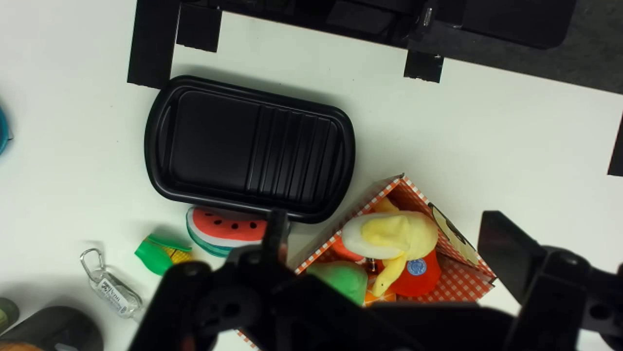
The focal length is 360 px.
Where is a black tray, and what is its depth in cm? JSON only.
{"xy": [209, 141], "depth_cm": 45.5}
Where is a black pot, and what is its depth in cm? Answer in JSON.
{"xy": [61, 324], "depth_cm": 44.0}
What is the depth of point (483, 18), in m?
0.466
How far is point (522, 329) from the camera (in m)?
0.076
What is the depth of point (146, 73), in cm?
44.2
